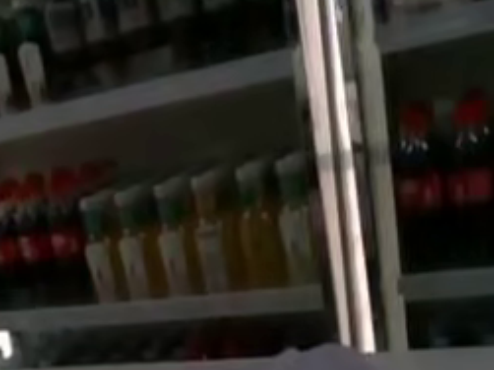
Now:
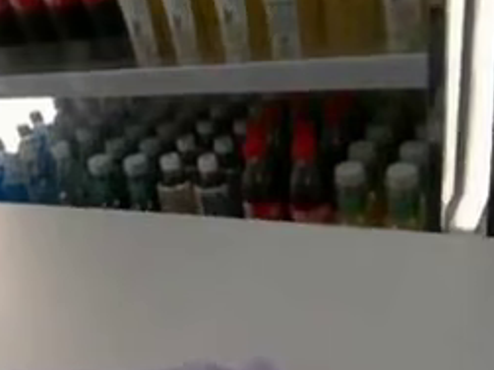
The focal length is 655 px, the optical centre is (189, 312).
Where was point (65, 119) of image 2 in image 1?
[28, 350]
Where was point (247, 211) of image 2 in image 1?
out of view
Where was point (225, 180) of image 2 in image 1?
out of view
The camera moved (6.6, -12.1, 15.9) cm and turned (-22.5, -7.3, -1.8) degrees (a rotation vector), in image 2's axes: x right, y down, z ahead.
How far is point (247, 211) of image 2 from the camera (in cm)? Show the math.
Match in image 1: out of view, so can't triangulate
Depth by eye ≈ 96.7 cm
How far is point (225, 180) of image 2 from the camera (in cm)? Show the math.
Match in image 1: out of view, so can't triangulate
Depth by eye ≈ 98.8 cm
